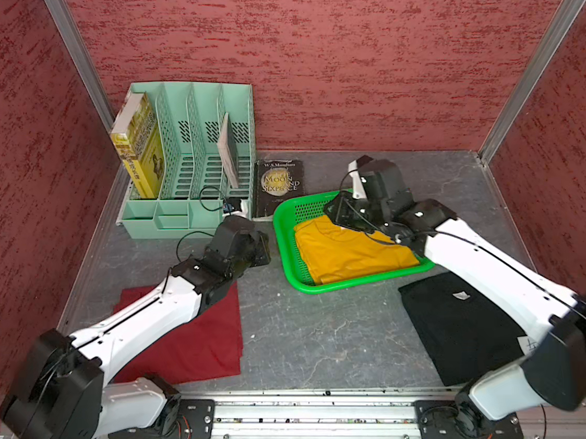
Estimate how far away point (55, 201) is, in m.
0.901
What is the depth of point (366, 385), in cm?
80.3
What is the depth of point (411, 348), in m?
0.853
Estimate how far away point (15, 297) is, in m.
0.776
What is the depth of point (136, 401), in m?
0.573
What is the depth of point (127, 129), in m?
0.905
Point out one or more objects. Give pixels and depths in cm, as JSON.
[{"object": "yellow book", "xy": [136, 140], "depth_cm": 94.8}, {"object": "thin grey book", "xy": [226, 143], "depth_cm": 100.0}]
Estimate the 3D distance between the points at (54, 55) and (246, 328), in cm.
79.0
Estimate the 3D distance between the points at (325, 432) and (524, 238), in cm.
76.8
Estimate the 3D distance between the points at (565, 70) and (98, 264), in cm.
127.9
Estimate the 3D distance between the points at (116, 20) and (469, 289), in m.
0.961
